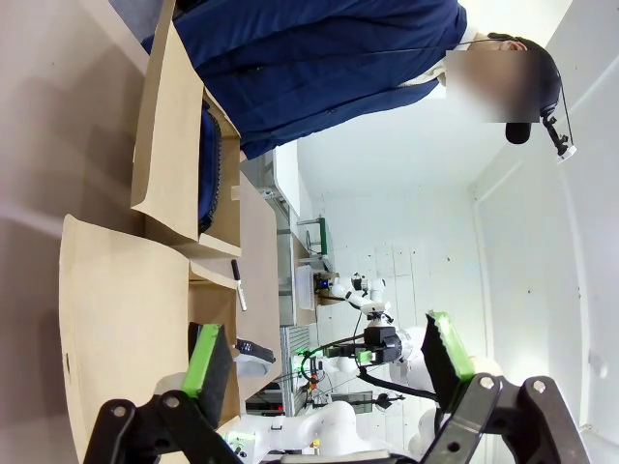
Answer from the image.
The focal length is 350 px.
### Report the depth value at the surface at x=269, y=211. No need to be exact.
About 1.2 m.

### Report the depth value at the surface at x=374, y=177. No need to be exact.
About 3.9 m.

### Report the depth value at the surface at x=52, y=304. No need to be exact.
About 0.3 m.

